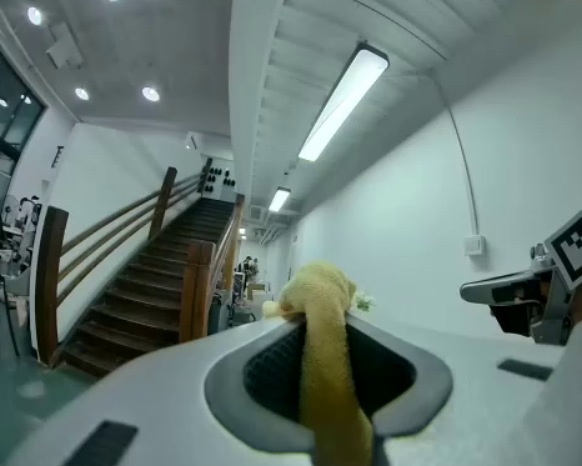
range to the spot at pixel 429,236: 39 in
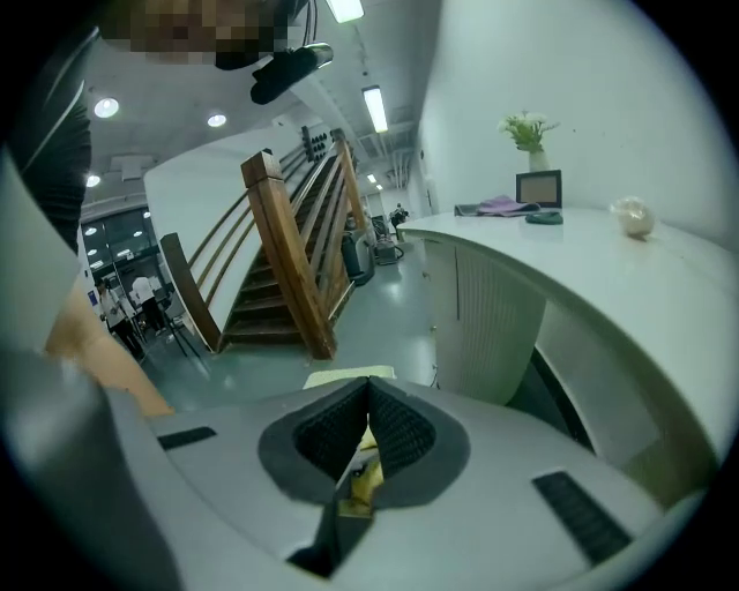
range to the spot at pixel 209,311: 56 in
